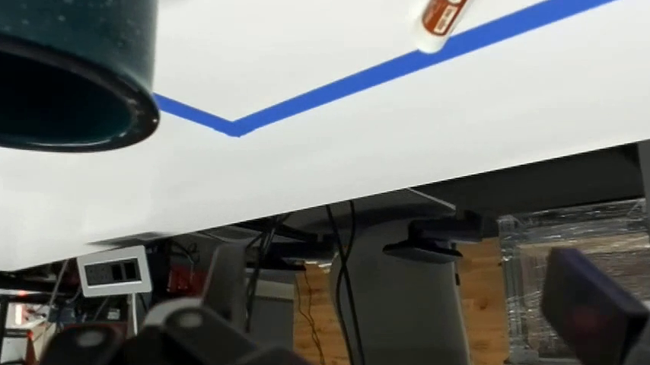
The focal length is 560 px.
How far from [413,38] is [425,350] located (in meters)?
1.293

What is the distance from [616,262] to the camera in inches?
125.32

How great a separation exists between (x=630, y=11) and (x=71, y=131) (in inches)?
11.19

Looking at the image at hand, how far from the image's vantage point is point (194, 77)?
1.219 feet

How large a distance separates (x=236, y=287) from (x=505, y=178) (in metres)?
1.095

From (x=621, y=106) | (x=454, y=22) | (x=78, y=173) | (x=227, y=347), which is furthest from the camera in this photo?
(x=78, y=173)

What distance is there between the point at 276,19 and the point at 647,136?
13.45 inches

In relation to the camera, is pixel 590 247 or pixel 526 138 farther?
pixel 590 247

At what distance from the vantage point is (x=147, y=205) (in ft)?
2.407

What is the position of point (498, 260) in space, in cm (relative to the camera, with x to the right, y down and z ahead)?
(114.5, 52.0, 377.4)

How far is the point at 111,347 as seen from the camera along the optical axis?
0.101m

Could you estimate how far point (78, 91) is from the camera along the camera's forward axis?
230 mm

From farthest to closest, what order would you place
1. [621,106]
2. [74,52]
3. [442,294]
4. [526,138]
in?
1. [442,294]
2. [526,138]
3. [621,106]
4. [74,52]

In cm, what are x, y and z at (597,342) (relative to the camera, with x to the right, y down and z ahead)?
(6.4, 3.8, 13.5)

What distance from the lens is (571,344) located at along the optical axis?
0.147m

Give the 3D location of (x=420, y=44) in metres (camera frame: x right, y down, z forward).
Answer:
(0.053, -0.077, 0.319)

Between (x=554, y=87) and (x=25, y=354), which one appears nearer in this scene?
(x=554, y=87)

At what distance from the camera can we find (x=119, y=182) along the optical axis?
2.054 ft

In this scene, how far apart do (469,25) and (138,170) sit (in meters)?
0.390

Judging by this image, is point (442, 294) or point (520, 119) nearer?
point (520, 119)

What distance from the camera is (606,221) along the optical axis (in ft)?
10.676

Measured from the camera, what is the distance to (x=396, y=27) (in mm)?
317

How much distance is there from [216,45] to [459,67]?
15.3cm
